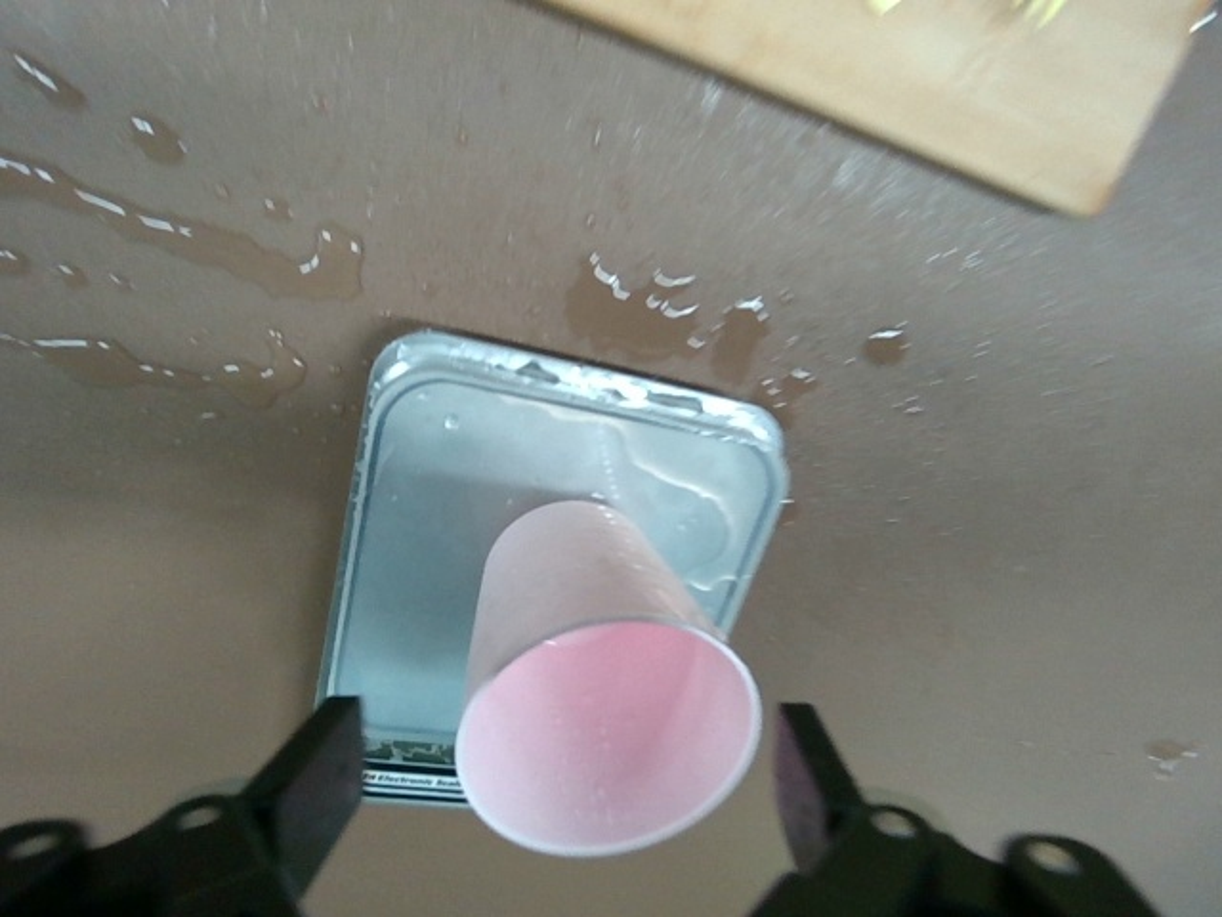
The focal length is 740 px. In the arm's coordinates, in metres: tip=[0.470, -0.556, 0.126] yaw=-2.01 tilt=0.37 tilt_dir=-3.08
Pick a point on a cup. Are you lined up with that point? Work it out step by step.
Cup: pixel (608, 726)
Going straight down, the gripper lands at: (524, 493)
Offset right in the picture ~ 0.016 m
Offset up in the picture ~ -0.036 m
Picture right, in the arm's axes = (cos(yaw), sin(yaw)) = (cos(-2.01), sin(-2.01)) = (-0.425, -0.905)
Picture up, in the arm's axes = (-sin(yaw), cos(yaw)) = (0.905, -0.425)
Move = offset right * picture right + offset up * picture up = 0.016 * (-0.425, -0.905) + (-0.036) * (0.905, -0.425) = (-0.039, 0.001) m
Target = tip + move = (0.470, -0.556) + (-0.039, 0.001) = (0.431, -0.555) m
Distance to move = sqrt((-0.039)**2 + 0.001**2) = 0.039 m
Lined up (within 0.02 m)? 0.039 >= 0.02, so no
